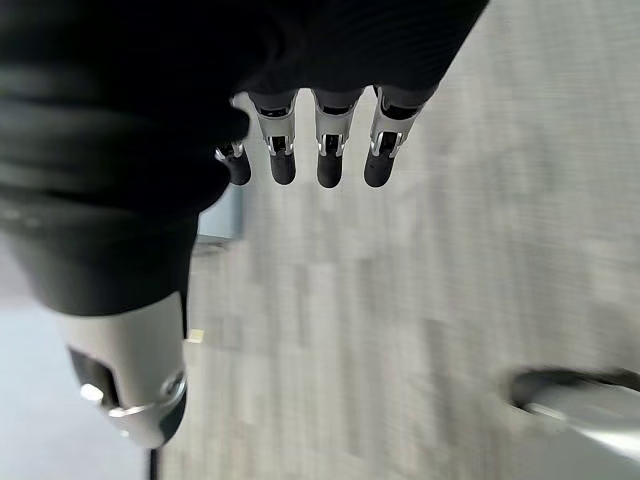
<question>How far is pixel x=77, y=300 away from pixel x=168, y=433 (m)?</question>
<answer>It comes to 0.055 meters.</answer>
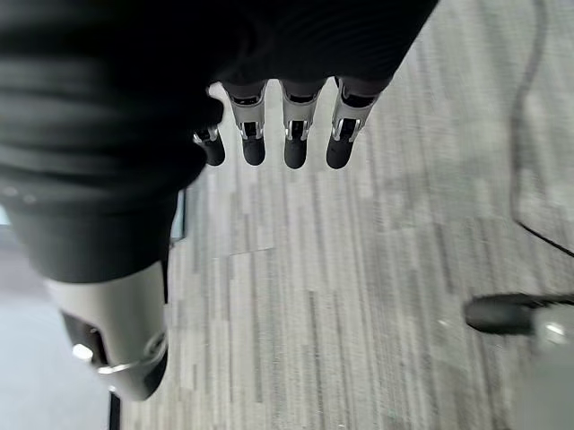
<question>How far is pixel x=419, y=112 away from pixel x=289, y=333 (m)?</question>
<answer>It comes to 0.607 meters.</answer>
